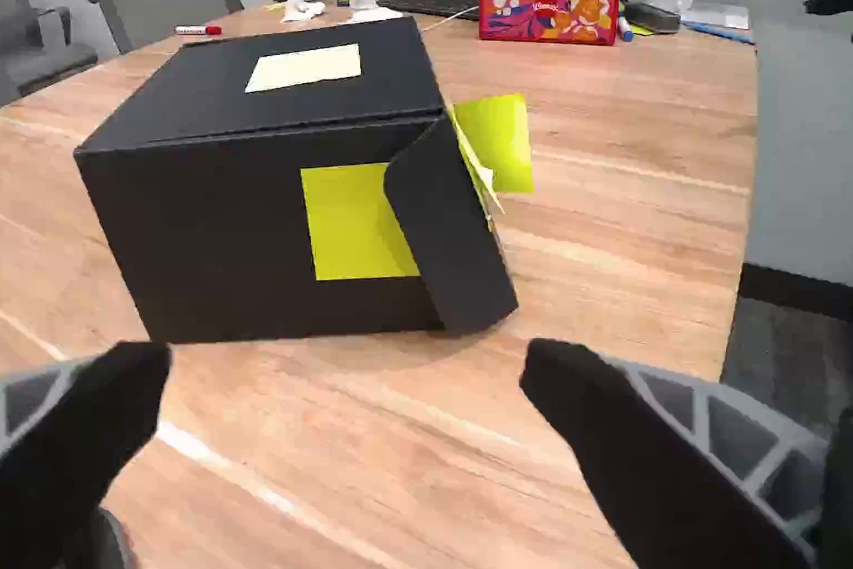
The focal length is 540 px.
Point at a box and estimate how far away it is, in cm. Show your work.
Location: (279, 185)
Opposite edges: (96, 213), (469, 171)
Apparent size = √((469 − 96)² + (213 − 171)²) = 375 px
Physical size ≈ 21.8 cm
Distance from the camera = focal length × physical size / apparent size = 540 × 21.8 / 375 = 31.4 cm
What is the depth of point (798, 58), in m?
1.015
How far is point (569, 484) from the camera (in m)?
0.260
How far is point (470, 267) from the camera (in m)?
0.309
